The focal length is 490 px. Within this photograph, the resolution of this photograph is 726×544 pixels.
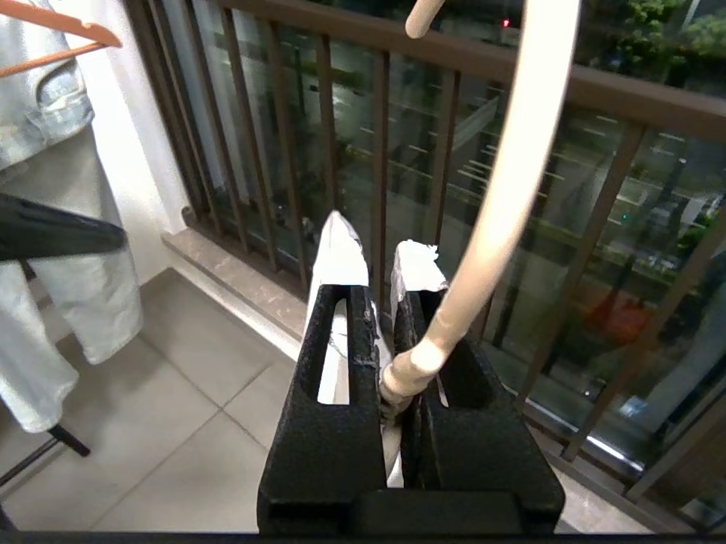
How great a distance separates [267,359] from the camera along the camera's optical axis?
5.486 ft

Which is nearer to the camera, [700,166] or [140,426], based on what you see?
[700,166]

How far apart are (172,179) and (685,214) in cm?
132.8

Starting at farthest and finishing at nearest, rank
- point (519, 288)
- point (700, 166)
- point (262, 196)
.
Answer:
point (262, 196) > point (519, 288) > point (700, 166)

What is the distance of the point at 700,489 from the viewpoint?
0.883 meters

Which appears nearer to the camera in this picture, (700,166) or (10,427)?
(700,166)

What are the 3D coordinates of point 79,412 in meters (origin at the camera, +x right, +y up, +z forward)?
(-0.941, -0.465, 1.564)

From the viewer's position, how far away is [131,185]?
1.487 m

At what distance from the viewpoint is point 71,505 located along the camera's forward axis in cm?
135.5

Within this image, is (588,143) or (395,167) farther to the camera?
(395,167)

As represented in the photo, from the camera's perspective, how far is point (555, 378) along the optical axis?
0.987 metres

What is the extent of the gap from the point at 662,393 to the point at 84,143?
1103 mm

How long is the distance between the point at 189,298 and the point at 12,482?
31.59 inches

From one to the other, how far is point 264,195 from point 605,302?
32.85 inches

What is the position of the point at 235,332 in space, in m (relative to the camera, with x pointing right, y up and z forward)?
(-0.470, -0.219, 1.773)

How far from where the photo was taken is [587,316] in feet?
2.741

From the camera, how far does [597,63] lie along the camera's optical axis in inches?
21.90

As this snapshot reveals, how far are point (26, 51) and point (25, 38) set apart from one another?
18 mm

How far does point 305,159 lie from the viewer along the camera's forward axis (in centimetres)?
108.7

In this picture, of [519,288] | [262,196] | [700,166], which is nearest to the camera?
[700,166]

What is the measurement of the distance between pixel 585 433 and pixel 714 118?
680 millimetres

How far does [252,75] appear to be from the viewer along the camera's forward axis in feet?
3.331

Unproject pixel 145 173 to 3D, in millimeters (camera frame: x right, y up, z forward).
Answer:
(-684, 311, 1497)
